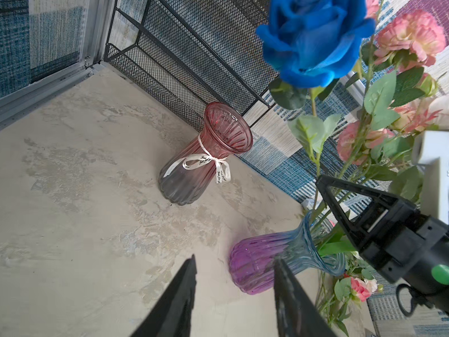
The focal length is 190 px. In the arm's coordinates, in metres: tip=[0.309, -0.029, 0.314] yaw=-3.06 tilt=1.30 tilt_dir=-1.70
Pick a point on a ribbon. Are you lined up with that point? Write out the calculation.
Ribbon: pixel (202, 159)
Spot straight below the gripper: (102, 328)
Error right in the image ≈ 0.034 m
Error up in the image ≈ 0.201 m
Image right, in the arm's axes = (cos(yaw), sin(yaw)) = (cos(-3.06), sin(-3.06)) = (-0.997, -0.082)
Image up, in the arm's axes = (-sin(yaw), cos(yaw)) = (0.082, -0.997)
Move = error right * image right + error up * image up = 0.034 * (-0.997, -0.082) + 0.201 * (0.082, -0.997) = (-0.017, -0.203) m
Goal = tip + move = (0.309, -0.029) + (-0.017, -0.203) = (0.292, -0.232) m
Distance to move = sqrt((-0.017)^2 + (-0.203)^2) = 0.204 m
Lined up (within 0.02 m)? 0.204 >= 0.02, so no
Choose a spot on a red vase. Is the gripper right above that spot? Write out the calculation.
Red vase: pixel (219, 145)
Spot straight below the gripper: (102, 328)
Error right in the image ≈ 0.042 m
Error up in the image ≈ 0.204 m
Image right, in the arm's axes = (cos(yaw), sin(yaw)) = (cos(-3.06), sin(-3.06)) = (-0.997, -0.082)
Image up, in the arm's axes = (-sin(yaw), cos(yaw)) = (0.082, -0.997)
Move = error right * image right + error up * image up = 0.042 * (-0.997, -0.082) + 0.204 * (0.082, -0.997) = (-0.025, -0.207) m
Goal = tip + move = (0.309, -0.029) + (-0.025, -0.207) = (0.284, -0.236) m
Distance to move = sqrt((-0.025)^2 + (-0.207)^2) = 0.209 m
Lined up (within 0.02 m)? 0.209 >= 0.02, so no
